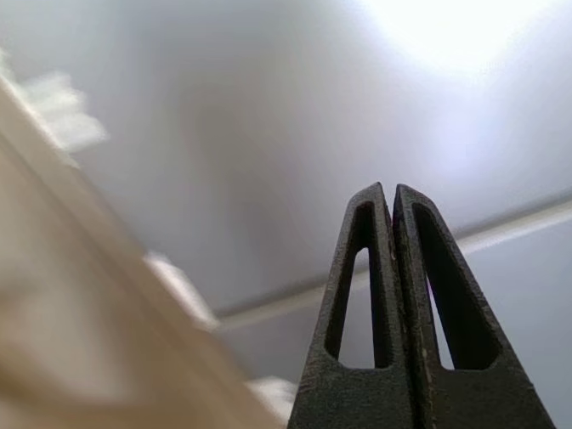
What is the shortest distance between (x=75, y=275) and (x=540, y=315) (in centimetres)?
49.7

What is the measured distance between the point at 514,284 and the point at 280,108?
0.28 meters

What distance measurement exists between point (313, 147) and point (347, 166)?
3.2 cm

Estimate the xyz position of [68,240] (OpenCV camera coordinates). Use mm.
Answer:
(-224, 27, 594)

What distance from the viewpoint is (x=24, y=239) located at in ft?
1.96

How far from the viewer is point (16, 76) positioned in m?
0.43

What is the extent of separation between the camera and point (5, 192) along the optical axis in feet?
1.83

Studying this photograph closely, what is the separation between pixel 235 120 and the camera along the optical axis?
427 mm

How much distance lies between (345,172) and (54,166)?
278 millimetres

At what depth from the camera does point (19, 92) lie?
1.445 ft

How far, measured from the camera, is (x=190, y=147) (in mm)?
449

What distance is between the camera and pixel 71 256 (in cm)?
60.8

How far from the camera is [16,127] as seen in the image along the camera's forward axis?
510 millimetres

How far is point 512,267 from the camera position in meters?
0.49

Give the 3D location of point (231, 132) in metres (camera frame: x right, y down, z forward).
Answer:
(-0.041, -0.064, 0.434)

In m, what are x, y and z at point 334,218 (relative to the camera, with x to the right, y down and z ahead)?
(0.042, 0.004, 0.470)
